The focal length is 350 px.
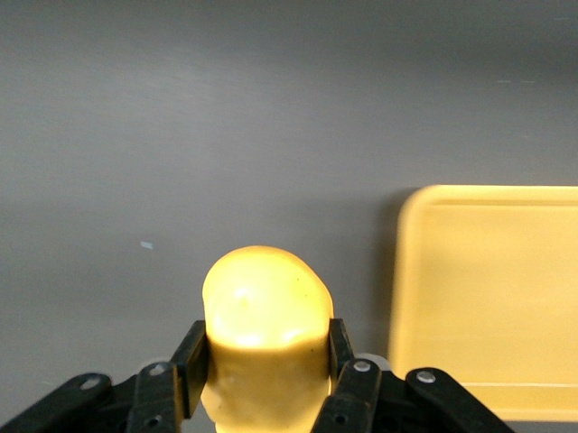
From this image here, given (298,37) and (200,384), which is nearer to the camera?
(200,384)

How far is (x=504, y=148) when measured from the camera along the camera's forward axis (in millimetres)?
348

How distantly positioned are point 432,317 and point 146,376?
341 mm

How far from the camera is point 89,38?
0.332 m

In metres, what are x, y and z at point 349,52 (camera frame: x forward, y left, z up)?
(0.332, -0.055, 0.160)

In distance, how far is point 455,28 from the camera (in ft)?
1.071

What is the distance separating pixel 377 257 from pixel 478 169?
135mm

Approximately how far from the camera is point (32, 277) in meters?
0.383

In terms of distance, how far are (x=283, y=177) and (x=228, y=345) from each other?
0.240 m

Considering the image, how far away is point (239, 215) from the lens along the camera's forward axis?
1.199ft

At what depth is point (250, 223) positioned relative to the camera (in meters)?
0.367

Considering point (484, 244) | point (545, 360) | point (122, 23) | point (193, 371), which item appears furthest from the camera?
point (545, 360)

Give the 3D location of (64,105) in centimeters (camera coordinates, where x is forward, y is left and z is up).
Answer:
(34.5, 22.6, 11.4)

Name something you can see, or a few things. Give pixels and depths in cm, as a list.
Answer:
- potato (264, 316): 13.6 cm

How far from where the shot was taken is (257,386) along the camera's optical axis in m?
0.136

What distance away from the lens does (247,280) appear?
143 mm

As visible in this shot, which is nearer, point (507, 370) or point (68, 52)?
point (68, 52)

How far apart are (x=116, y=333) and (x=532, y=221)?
468mm
